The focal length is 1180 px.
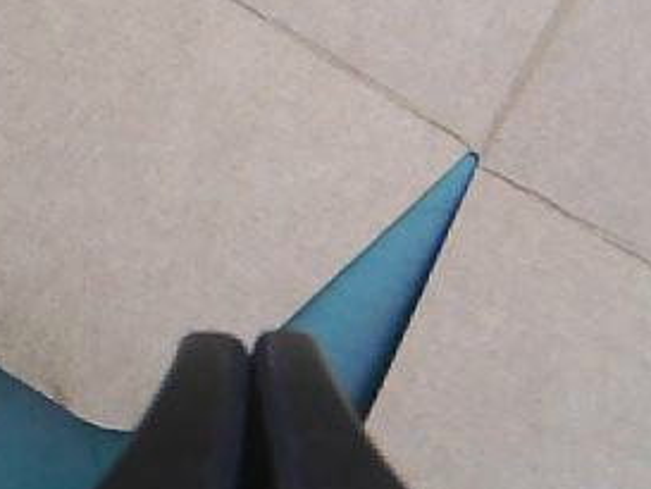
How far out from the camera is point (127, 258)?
24.3cm

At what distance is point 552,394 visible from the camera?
26.1 cm

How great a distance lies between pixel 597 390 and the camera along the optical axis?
0.263 metres

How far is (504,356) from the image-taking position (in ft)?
0.854

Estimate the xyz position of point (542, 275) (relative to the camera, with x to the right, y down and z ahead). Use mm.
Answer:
(47, 6, 263)

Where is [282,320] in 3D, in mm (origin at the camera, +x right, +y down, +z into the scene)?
(-9, 16, 248)

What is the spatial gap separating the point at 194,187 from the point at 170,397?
146 millimetres

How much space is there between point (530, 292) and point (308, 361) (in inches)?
6.18

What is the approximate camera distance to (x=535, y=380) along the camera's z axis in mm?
261

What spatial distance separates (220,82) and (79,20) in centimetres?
3.3

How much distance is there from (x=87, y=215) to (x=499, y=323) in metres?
0.091

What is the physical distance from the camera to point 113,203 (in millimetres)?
243

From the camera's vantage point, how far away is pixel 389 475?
0.094 meters

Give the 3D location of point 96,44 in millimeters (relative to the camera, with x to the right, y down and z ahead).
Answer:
(-49, -43, 246)

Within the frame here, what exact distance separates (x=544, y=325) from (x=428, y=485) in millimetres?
42

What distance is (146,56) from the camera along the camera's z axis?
0.248 metres

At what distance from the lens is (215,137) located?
0.812ft
